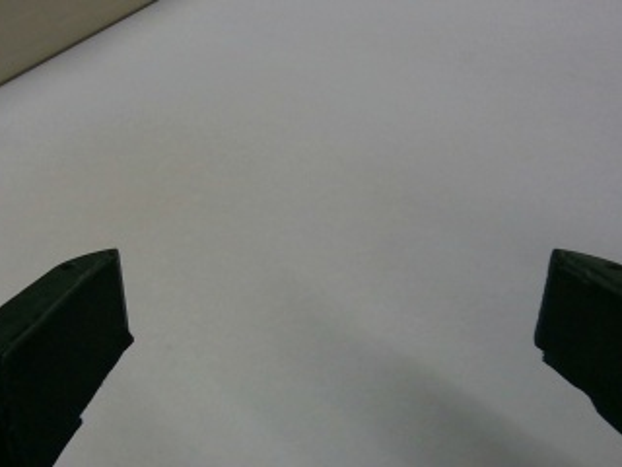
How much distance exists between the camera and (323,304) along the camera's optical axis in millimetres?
162

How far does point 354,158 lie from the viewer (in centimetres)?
21.6

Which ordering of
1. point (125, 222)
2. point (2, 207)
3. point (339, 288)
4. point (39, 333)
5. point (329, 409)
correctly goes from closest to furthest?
point (39, 333) → point (329, 409) → point (339, 288) → point (125, 222) → point (2, 207)

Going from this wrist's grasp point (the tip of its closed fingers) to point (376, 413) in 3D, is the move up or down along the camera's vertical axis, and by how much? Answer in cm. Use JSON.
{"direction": "down", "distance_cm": 5.0}

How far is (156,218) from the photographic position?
0.685 feet

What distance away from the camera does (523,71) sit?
0.243m

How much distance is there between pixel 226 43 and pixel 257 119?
120 mm

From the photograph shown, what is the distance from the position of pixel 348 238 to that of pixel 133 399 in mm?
104

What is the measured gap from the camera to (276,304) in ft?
0.541

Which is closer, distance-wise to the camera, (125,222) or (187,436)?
(187,436)

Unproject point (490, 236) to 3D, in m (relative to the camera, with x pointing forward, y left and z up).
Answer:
(0.171, -0.071, -0.001)

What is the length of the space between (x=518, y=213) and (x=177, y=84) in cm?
24.1

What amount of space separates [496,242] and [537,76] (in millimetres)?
124

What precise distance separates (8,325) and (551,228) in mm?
177

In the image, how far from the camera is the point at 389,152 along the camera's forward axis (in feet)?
0.704

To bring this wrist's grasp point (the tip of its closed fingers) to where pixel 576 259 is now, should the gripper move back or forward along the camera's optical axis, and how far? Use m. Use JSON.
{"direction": "back", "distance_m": 0.030}

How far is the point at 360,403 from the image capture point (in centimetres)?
13.6

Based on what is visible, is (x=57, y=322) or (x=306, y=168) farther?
(x=306, y=168)

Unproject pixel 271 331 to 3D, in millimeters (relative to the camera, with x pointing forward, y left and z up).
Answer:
(158, 15, -37)

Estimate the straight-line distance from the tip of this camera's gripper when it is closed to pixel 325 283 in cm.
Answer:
5.7

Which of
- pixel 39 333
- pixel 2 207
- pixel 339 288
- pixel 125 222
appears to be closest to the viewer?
pixel 39 333

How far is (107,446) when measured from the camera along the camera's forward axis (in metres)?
0.138

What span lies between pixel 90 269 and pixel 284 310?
0.094m

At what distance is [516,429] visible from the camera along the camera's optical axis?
0.409 feet

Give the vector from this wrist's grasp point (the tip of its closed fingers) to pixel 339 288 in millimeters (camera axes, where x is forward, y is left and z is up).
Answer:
(53, -7, -15)

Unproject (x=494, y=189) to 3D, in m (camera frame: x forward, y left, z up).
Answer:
(0.187, -0.080, 0.019)

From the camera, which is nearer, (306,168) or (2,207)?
(306,168)
